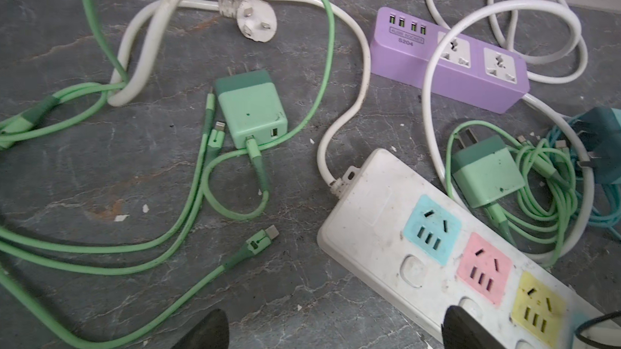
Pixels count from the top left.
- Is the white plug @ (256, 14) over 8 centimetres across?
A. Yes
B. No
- B.
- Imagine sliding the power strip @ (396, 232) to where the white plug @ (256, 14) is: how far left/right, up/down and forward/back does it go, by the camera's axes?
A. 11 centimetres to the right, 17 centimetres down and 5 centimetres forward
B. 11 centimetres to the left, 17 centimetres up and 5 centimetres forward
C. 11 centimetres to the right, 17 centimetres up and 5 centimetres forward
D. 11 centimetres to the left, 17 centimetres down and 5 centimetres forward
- B.
